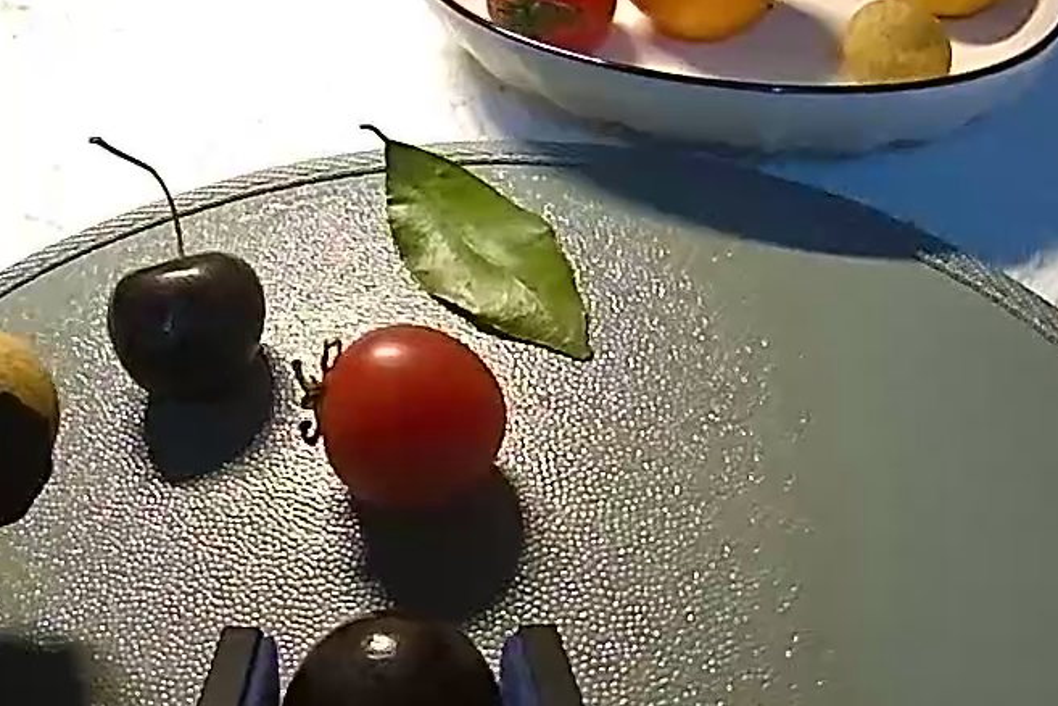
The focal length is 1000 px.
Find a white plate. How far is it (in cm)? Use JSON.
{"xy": [743, 99], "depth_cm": 17.4}
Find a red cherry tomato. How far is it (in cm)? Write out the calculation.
Pixel: (413, 411)
Edge pixels: (369, 333), (451, 497)
Span in the image = sqrt((451 - 369)**2 + (497 - 333)**2) = 183 px
Actual span ~ 2.7 cm
Distance from the camera = focal length * actual span / span in the image = 1000 * 2.7 / 183 = 14.8 cm
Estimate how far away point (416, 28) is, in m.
0.263
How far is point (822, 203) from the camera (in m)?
0.188
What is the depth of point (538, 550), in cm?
14.8
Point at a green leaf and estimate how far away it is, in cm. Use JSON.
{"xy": [493, 260], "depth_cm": 18.8}
